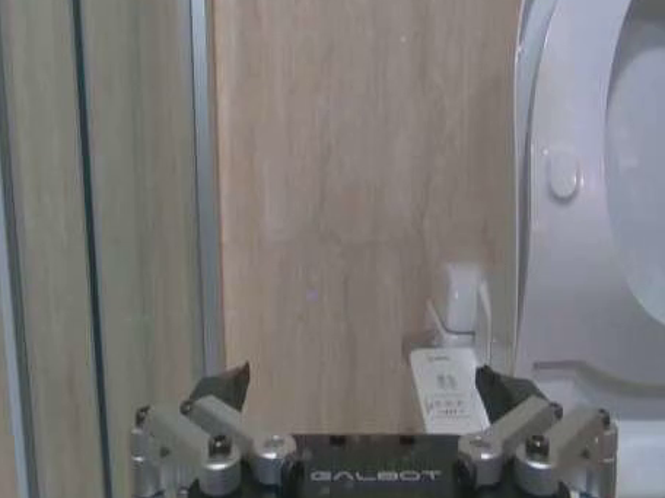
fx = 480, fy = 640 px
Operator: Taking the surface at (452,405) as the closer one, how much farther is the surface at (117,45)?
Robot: 23.9 centimeters
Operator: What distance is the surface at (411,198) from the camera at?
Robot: 76.7 centimeters
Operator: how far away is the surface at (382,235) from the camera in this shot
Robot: 76.2 centimeters
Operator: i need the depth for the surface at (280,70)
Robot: 74.2 centimeters
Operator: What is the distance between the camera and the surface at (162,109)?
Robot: 73.7 centimeters
